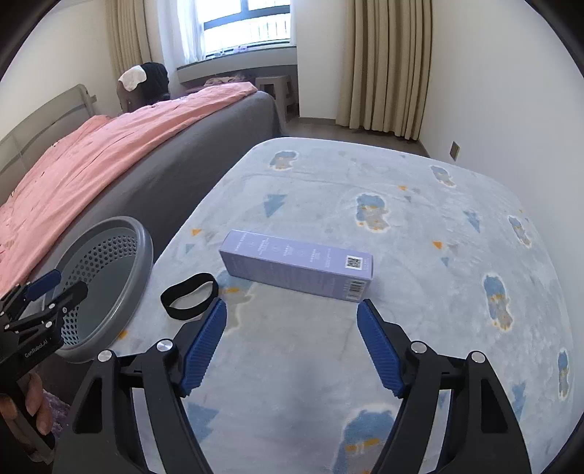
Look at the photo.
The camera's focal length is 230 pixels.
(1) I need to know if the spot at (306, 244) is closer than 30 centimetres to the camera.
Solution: Yes
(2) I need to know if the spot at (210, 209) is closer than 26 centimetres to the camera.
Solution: No
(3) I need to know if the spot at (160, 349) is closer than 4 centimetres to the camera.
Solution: No
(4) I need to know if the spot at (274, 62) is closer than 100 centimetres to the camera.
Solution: No
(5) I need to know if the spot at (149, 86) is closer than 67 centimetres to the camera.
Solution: No
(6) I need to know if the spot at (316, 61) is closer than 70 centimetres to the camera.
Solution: No
